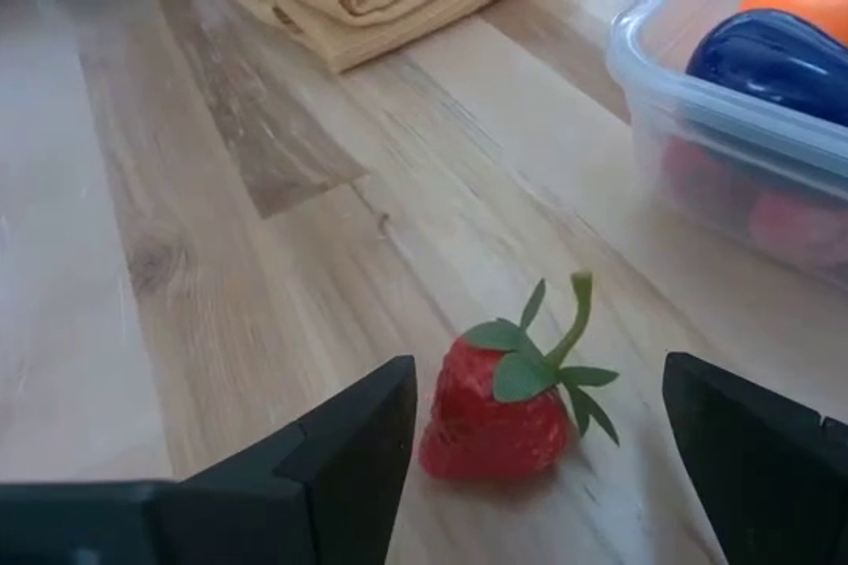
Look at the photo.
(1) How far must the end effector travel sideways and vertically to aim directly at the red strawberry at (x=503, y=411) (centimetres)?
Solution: 0.8 to the left, 0.3 down
